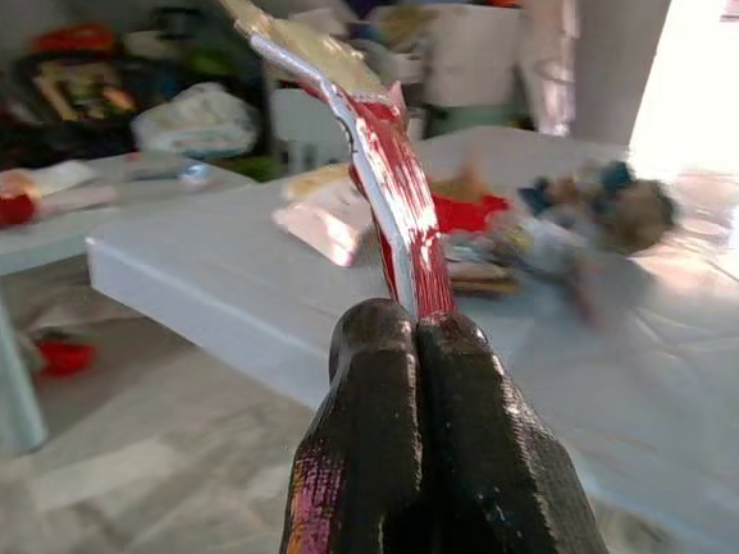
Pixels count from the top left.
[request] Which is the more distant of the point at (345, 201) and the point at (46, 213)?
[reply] point at (46, 213)
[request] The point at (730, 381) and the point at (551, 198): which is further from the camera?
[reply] point at (551, 198)
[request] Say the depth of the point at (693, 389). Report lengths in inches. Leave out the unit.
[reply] 10.6
